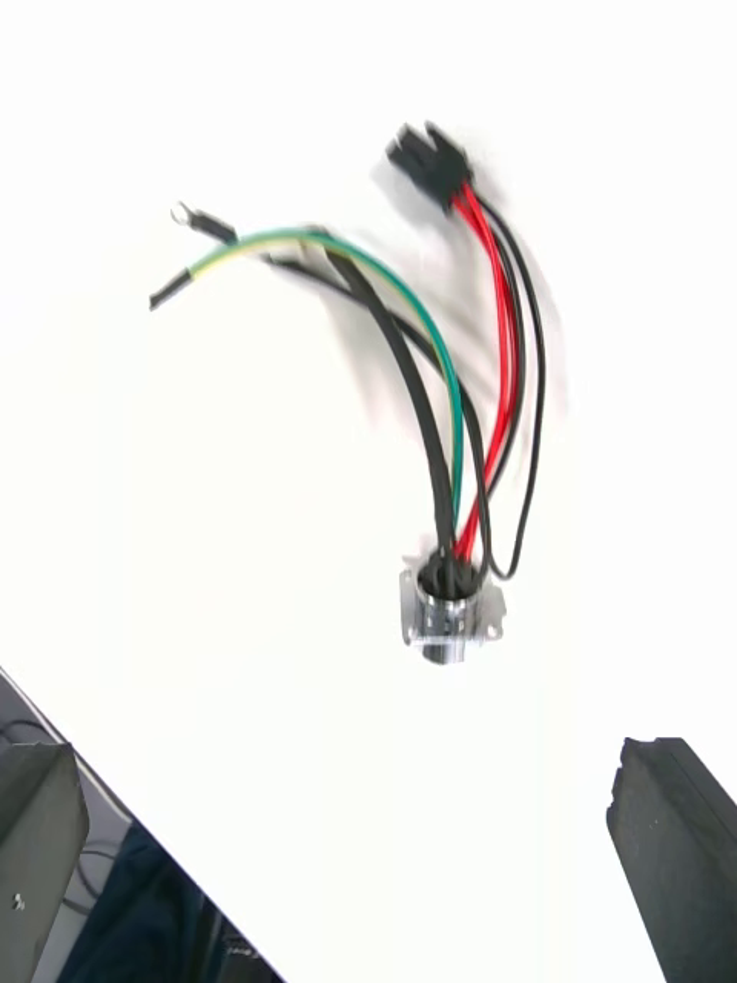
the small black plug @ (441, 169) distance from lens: 0.170 meters.
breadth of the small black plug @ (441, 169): 0.015 meters.
